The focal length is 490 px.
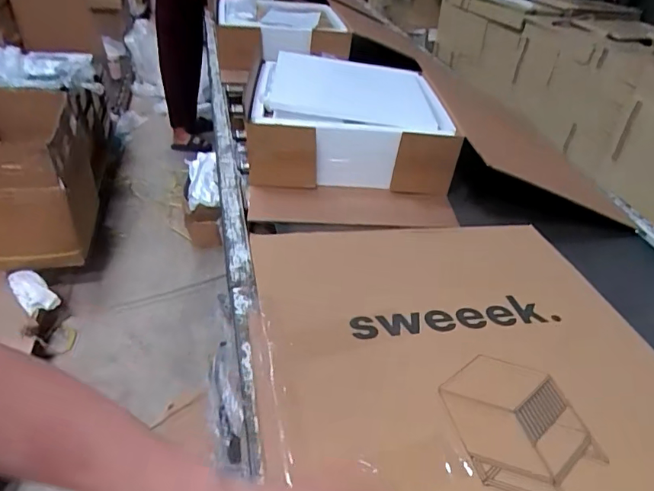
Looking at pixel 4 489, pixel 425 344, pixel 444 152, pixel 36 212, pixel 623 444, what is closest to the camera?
pixel 623 444

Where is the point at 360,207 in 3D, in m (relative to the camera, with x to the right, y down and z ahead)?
(0.082, -0.087, 1.172)

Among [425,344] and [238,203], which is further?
[238,203]

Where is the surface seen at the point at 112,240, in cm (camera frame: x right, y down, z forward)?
(-90.6, -1.6, 218.9)

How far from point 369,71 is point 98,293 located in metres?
1.301

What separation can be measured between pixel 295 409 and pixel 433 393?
0.477 ft

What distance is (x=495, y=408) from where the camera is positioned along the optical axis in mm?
494

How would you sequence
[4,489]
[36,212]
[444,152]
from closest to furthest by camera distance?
[444,152] → [4,489] → [36,212]

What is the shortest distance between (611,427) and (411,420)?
0.687ft

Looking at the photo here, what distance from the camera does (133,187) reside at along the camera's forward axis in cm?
262.7

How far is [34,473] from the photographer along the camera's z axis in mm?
350

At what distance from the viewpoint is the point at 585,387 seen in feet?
1.718

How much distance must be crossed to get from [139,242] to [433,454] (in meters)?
1.975

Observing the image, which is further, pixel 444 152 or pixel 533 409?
pixel 444 152

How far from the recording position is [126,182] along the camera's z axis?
265.0 cm

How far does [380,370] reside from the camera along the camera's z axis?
1.733 feet

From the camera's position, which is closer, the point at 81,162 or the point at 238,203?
the point at 238,203

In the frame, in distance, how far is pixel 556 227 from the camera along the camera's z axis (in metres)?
1.151

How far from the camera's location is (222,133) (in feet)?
4.639

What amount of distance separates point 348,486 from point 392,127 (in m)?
0.880

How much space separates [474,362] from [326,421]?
0.625ft

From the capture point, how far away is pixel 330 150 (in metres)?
1.154

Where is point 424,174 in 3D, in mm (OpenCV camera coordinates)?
(233, -166, 1166)
